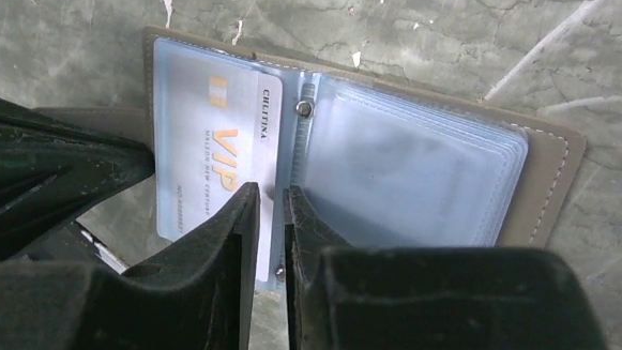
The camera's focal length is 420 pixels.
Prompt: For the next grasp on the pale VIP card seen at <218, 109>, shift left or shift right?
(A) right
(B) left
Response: (B) left

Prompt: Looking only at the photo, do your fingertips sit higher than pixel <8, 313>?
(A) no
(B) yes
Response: (B) yes

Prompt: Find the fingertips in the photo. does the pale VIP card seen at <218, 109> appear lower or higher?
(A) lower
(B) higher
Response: (B) higher

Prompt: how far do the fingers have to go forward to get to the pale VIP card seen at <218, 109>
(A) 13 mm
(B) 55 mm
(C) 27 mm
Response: (C) 27 mm

